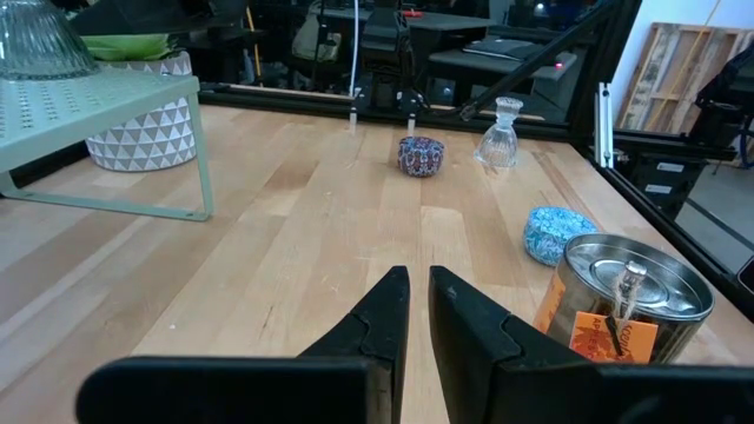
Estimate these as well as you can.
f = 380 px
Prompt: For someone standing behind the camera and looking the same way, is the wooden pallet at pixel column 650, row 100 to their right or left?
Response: Right

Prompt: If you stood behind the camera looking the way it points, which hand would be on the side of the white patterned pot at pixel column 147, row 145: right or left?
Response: Left

